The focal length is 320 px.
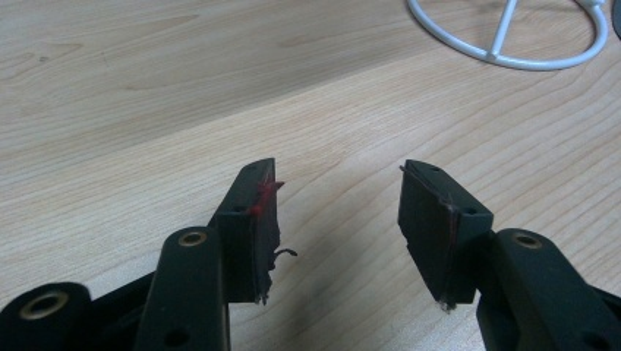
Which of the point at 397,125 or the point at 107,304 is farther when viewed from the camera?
the point at 397,125

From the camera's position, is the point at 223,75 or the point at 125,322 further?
the point at 223,75

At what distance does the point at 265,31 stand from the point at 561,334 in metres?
0.207

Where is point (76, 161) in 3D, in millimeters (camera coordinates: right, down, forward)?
(-108, -7, 146)

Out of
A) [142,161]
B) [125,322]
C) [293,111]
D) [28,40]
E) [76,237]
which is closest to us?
[125,322]

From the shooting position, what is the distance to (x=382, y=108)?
0.171 m

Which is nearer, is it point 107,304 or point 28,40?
point 107,304

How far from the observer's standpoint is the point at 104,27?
20.1cm

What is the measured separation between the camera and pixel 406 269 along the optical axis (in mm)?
125

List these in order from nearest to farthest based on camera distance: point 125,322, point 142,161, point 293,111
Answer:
point 125,322 < point 142,161 < point 293,111

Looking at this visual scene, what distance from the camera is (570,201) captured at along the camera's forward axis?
145 millimetres

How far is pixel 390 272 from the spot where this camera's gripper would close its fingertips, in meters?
0.039

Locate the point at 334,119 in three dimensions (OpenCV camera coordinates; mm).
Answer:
(12, -30, 165)

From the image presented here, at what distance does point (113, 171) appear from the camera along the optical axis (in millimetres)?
144

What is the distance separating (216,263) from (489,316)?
60mm

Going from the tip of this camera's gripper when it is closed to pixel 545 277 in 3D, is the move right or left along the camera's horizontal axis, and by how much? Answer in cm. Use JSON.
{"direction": "right", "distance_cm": 3.4}

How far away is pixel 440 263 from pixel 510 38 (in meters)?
0.200

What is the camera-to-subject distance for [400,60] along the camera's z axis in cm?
19.3

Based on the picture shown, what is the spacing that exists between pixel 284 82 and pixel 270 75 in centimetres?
1.1

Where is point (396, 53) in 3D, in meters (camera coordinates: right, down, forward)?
(0.053, -0.076, 0.197)

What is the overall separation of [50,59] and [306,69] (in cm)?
14.8

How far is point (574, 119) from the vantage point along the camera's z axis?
0.173 m

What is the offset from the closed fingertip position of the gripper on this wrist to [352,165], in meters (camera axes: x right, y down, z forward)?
(0.010, -0.012, 0.037)

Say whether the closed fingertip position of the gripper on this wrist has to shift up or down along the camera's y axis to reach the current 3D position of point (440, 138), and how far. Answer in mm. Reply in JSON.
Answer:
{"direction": "up", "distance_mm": 27}

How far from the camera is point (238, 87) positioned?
0.176m

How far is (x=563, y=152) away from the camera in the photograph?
0.523 ft

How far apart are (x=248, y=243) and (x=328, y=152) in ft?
0.288
